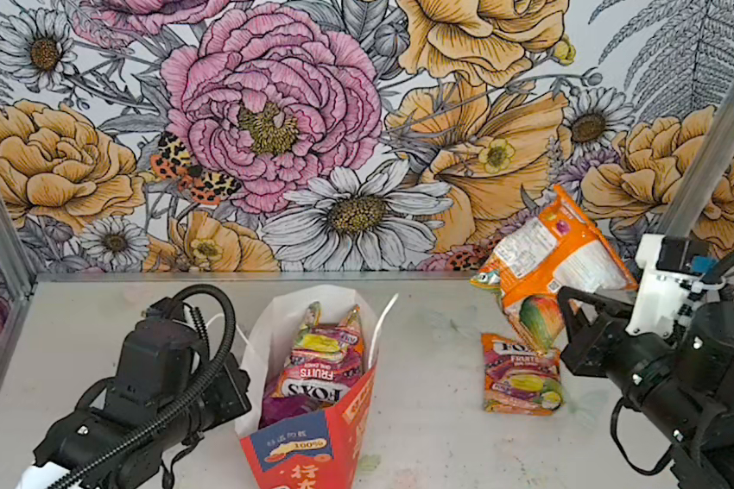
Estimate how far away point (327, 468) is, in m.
0.806
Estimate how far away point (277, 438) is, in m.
0.746
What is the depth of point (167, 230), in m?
1.201
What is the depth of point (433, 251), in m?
1.244
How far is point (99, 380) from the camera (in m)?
0.584
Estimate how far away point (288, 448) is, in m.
0.775
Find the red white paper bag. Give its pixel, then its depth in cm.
(305, 468), 81.5 cm
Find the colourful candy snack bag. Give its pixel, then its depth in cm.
(325, 360), 85.7 cm
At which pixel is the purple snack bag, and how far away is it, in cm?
(273, 407), 89.6 cm
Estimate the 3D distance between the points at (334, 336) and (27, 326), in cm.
63.9
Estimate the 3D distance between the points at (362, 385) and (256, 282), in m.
0.544
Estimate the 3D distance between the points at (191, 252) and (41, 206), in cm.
27.1
